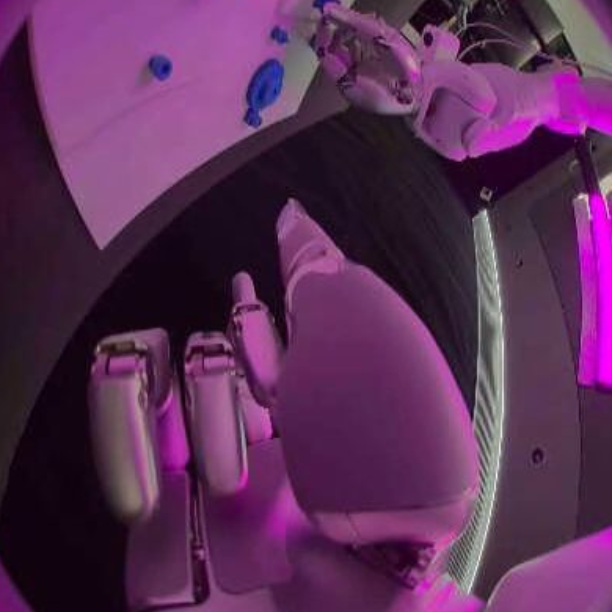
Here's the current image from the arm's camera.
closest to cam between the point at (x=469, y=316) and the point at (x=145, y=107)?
point at (x=145, y=107)

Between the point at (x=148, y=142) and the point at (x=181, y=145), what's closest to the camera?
point at (x=148, y=142)

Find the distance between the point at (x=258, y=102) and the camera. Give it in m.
0.226

